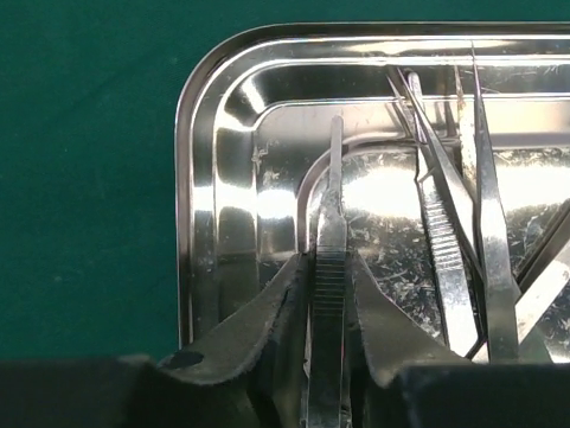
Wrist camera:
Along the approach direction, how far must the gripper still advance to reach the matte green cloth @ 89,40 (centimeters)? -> about 5.7 cm
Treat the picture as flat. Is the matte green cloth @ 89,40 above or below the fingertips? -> above
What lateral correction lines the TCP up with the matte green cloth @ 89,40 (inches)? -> 3.1 in to the left
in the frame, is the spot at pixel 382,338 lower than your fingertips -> yes
